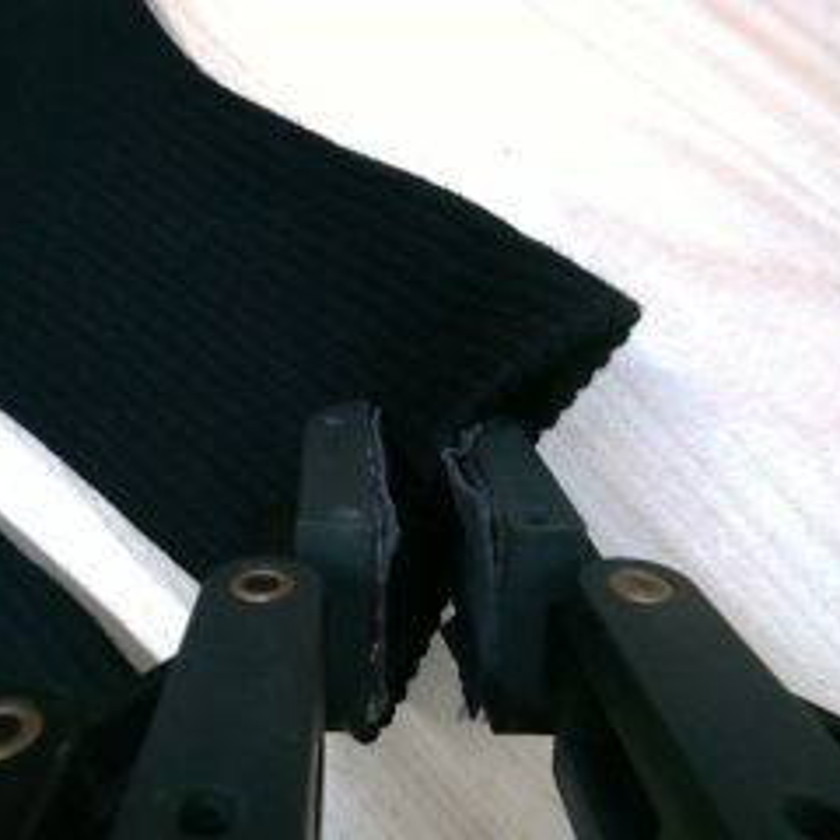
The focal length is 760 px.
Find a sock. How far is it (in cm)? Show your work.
Pixel: (120, 260)
Edge pixels: (35, 431), (236, 98)
Size in the image = √((236 − 35)² + (431 − 98)²) = 389 px
Physical size ≈ 6.8 cm
Depth = focal length × physical size ÷ size in the image = 760 × 6.8 ÷ 389 = 13.3 cm
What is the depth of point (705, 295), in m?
0.14
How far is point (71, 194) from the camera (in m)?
0.14
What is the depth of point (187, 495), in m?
0.11
